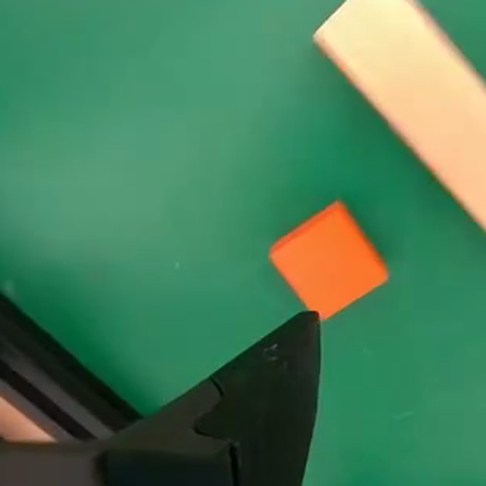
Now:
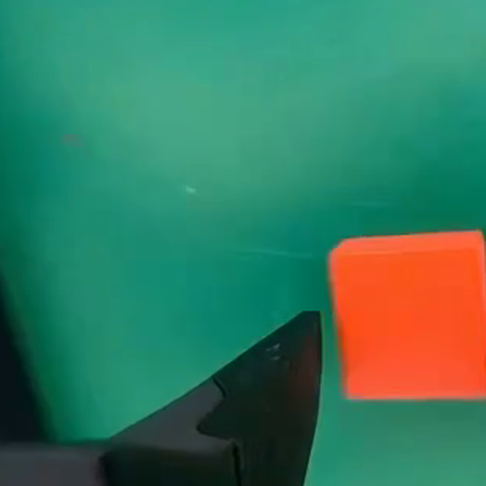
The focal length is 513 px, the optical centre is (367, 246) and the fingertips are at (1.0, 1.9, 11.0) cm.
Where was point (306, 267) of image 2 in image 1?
[263, 270]
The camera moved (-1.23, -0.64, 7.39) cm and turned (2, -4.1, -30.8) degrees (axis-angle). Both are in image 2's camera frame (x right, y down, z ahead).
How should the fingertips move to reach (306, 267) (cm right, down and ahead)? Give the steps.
Same point in image 1: (263, 270)
Lens distortion: small
Corrected for the turn = (263, 270) rotated by (-2, 4.1, 30.8) degrees = (297, 240)
Disparity in y = 240 - 267 = -27 px
Pixels from centre = 240 - 246 = -6 px
Depth = (focal length * move down - pixels from centre * move ahead) / disparity = (513 * (-0.64) - (-6) * 7.39) / (-27) = (-328.32 - (-44.34)) / (-27) = -283.98 / (-27) = 10.5 cm
Right of the camera = (x - centre x) * depth / focal length = (306 - 367) * 10.5 / 513 = -1.2 cm
Down from the camera = (y - centre y) * depth / focal length = (267 - 246) * 10.5 / 513 = 0.4 cm
Offset = (right, down, depth) - fingertips = (-1.2, 0.4, 10.5) - (1.0, 1.9, 11.0) = (-2.2, -1.5, -0.5) cm
Is that point where the fingertips would close? maybe
